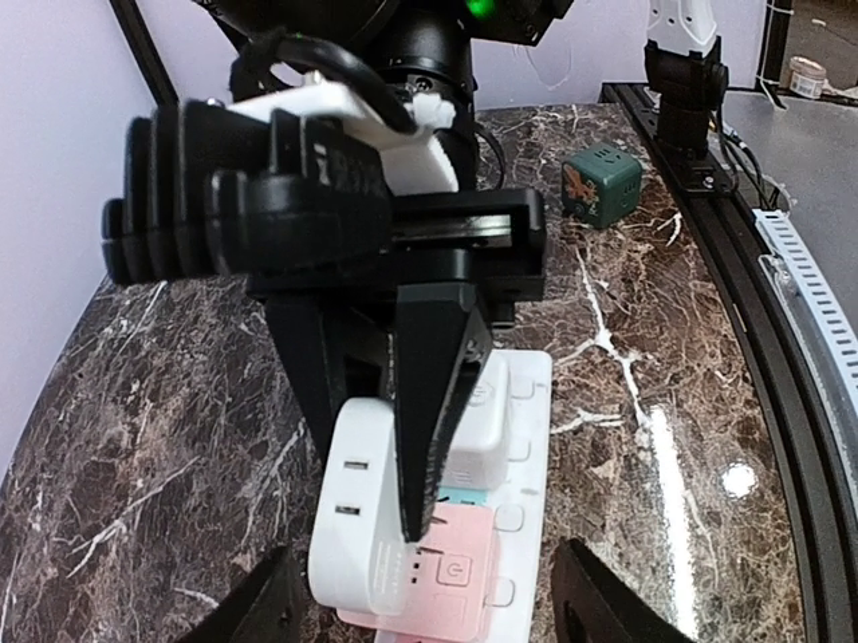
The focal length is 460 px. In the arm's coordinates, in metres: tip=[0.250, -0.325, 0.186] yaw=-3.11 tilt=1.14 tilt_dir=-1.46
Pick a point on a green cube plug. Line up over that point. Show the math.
Green cube plug: at (603, 174)
Going straight down, the gripper lands at: (466, 604)
Offset right in the picture ≈ 0.141 m
Offset up in the picture ≈ 0.317 m
Picture right, in the arm's axes = (cos(yaw), sin(yaw)) = (cos(-3.11), sin(-3.11)) = (-1.000, -0.032)
Picture up, in the arm's axes = (-sin(yaw), cos(yaw)) = (0.032, -1.000)
Move = offset right · picture right + offset up · picture up = 0.141 · (-1.000, -0.032) + 0.317 · (0.032, -1.000) = (-0.131, -0.322) m
New position = tip + move = (0.250, -0.325) + (-0.131, -0.322) = (0.119, -0.647) m
Length of the move = √((-0.131)² + (-0.322)²) = 0.348 m
Lined up before moving (within 0.02 m)? 0.348 ≥ 0.02, so no
